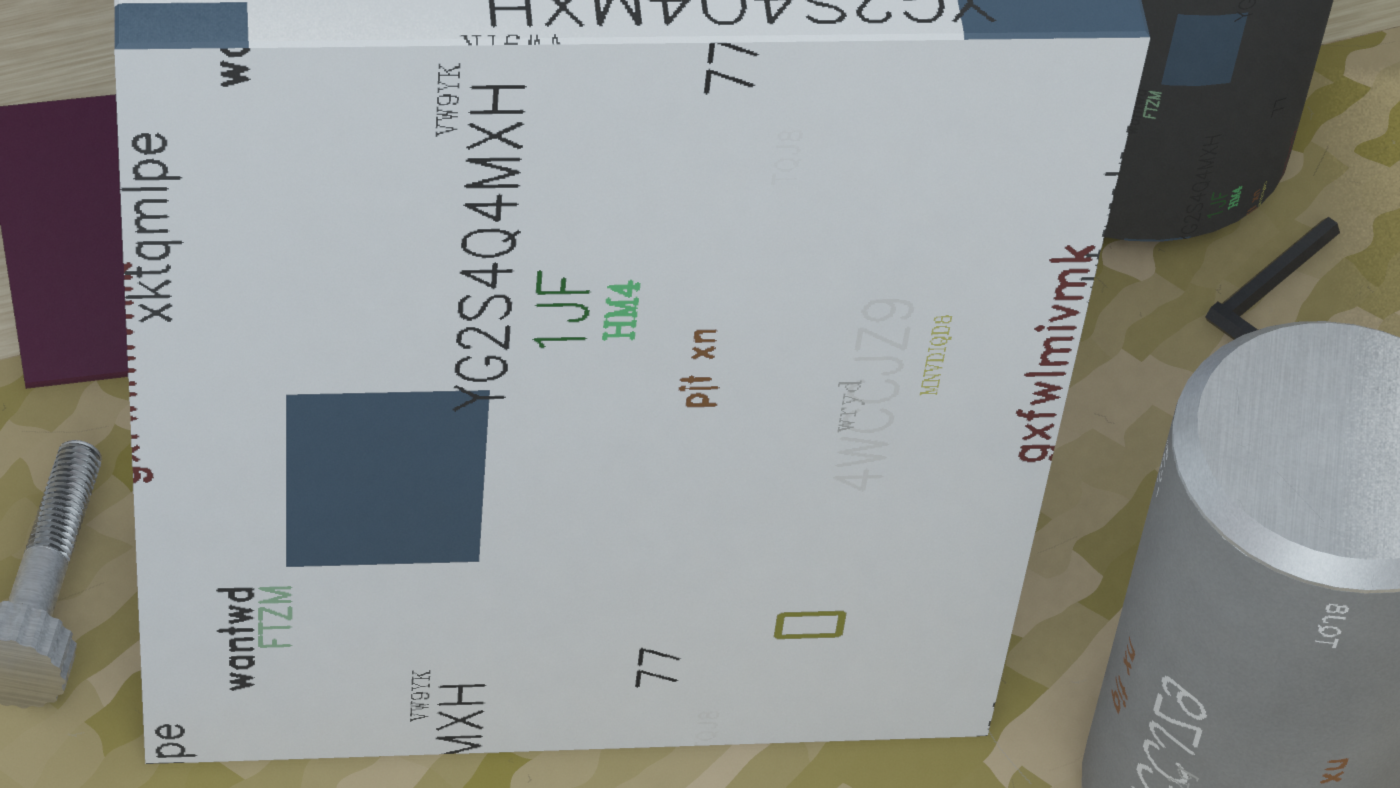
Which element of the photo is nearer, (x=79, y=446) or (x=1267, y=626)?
(x=1267, y=626)

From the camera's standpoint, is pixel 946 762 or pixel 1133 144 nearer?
pixel 946 762

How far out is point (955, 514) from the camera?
0.799m

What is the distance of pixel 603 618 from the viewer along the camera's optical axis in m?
0.815

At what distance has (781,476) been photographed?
2.574ft

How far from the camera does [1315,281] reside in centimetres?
95.4

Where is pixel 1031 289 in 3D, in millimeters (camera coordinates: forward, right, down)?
(749, 62, -19)

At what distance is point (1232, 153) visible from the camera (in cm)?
93.2

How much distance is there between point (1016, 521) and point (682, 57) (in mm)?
153

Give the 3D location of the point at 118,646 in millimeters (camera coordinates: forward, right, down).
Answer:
(858, -124, 54)

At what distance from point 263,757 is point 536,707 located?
5.8cm

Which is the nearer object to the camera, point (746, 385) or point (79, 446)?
point (746, 385)

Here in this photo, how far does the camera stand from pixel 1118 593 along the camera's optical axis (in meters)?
0.889

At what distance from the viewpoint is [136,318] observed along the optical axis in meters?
0.731

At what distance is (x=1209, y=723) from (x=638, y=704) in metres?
0.124

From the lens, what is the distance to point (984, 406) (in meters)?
0.774

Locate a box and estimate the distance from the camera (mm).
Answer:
[598,361], 753 mm

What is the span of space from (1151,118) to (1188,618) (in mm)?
180
